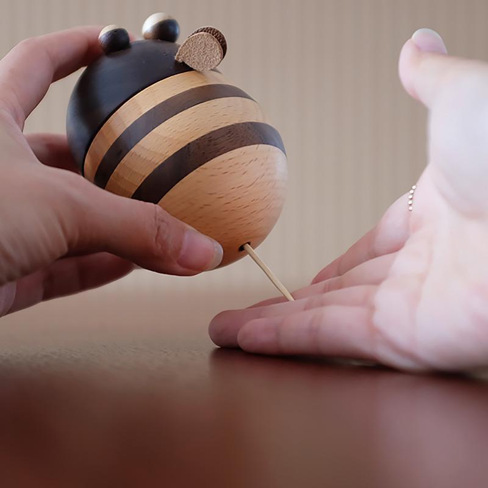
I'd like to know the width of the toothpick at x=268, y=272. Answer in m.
about 0.002 meters
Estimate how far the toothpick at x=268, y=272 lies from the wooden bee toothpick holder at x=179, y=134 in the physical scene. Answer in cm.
about 6.2 centimeters
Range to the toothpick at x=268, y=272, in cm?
about 38.8 centimeters
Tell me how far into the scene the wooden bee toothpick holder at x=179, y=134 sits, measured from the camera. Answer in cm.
about 35.9 centimeters
